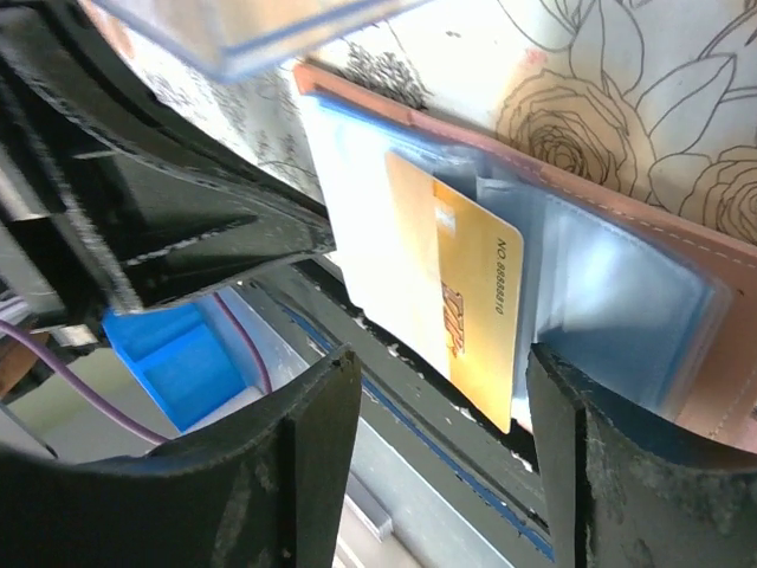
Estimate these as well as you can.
- does the gripper's pointing line pass within 2 cm of the yellow VIP credit card seen at column 480, row 249
A) Yes
B) No
- B
